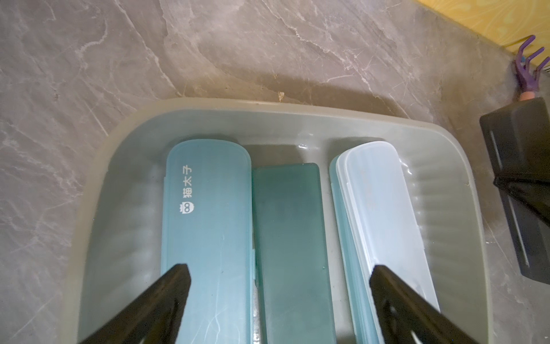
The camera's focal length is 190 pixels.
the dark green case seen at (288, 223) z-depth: 185 mm
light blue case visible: yes
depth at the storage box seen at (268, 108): 154 mm
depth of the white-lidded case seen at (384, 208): 209 mm
